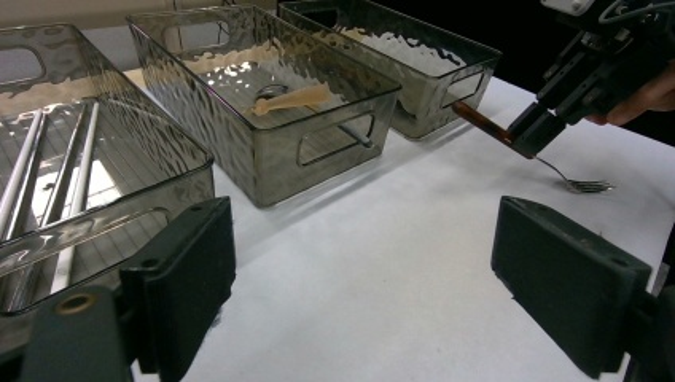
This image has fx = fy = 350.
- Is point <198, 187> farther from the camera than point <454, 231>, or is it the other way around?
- Looks like point <454, 231>.
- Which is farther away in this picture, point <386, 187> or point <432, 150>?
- Point <432, 150>, by depth.
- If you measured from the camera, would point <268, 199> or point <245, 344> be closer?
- point <245, 344>
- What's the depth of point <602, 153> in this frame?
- Approximately 42.5 cm.
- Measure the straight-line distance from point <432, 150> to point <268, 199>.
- I get 19.7 cm.
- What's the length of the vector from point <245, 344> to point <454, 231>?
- 18.5 cm
